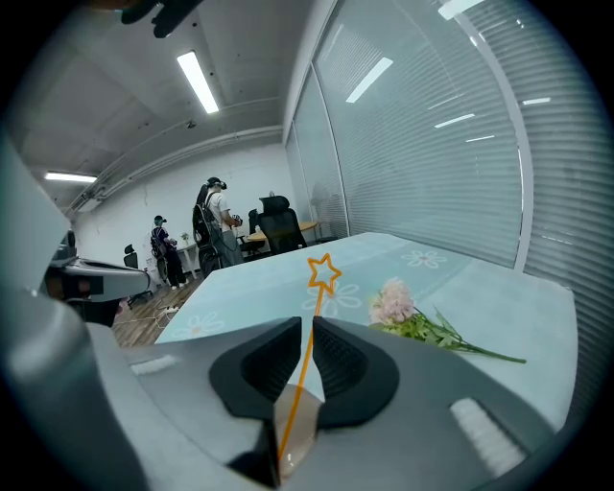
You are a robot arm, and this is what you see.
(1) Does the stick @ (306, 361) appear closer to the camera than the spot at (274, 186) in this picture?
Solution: Yes
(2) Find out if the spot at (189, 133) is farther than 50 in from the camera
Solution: Yes
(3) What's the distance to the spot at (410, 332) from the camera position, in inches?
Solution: 5.4 in
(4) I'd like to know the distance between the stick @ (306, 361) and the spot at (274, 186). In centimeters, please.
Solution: 349.3 cm
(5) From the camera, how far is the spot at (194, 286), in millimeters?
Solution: 2458 mm
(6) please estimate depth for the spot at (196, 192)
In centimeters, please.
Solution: 287.2 cm
